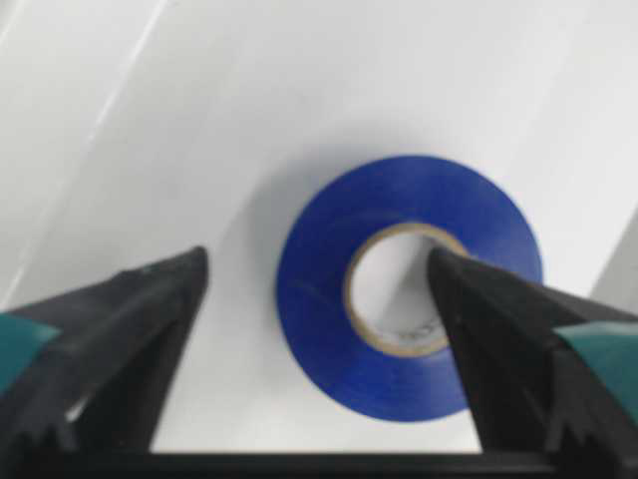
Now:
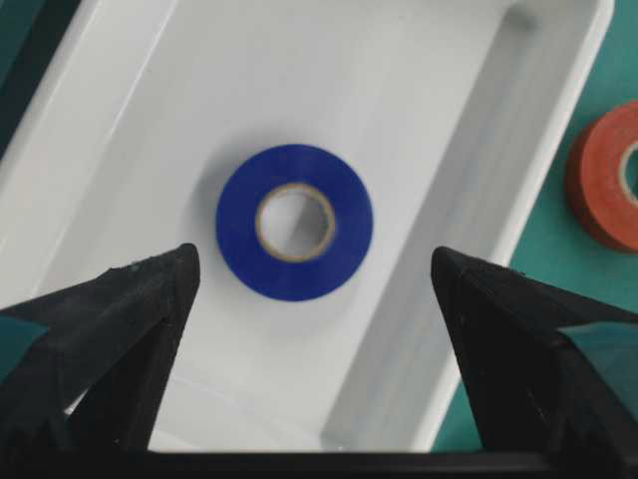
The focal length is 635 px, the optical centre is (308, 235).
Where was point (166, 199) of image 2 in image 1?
[190, 228]
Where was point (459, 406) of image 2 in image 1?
out of view
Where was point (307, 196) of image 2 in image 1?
[425, 241]
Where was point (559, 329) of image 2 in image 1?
on the gripper
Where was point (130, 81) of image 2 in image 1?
[138, 25]
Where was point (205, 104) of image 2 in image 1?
[263, 73]
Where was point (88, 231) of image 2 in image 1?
[60, 272]
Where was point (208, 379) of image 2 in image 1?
out of view
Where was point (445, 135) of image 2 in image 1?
out of view
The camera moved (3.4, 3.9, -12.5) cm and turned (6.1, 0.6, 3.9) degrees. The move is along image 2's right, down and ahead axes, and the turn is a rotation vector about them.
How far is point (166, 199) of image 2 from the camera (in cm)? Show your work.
Same point in image 1: (190, 228)
Lens distortion: small
Without the rotation = (190, 228) rotated by (-6.1, -0.6, -3.9) degrees = (185, 304)
Shift in y = 304 - 199 = 105 px
Pixels from centre = 304 - 235 = 69 px
Depth = (focal length · move down - pixels from centre · move ahead) / shift = (635 · 3.9 - 69 · (-12.5)) / 105 = (2476.5 - (-862.5)) / 105 = 3339 / 105 = 31.8 cm
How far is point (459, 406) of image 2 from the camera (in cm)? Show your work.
Same point in image 1: out of view, so can't triangulate
Depth by eye ≈ 31.4 cm
